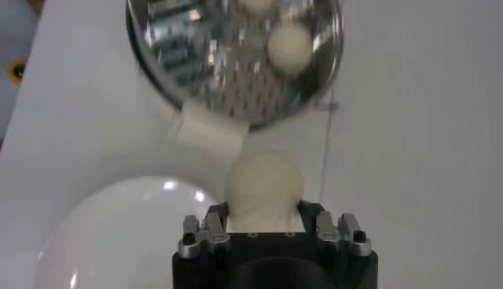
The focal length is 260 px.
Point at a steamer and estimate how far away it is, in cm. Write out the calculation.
Pixel: (203, 71)
Edges: (140, 65), (339, 65)
Span in the image = 339 - 140 = 199 px
True span: about 28.0 cm
Depth = focal length * true span / span in the image = 260 * 28.0 / 199 = 36.6 cm
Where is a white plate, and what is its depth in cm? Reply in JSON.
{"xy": [118, 221], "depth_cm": 43.1}
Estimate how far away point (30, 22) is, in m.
0.837
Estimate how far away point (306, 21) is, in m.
0.410
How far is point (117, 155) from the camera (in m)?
0.445
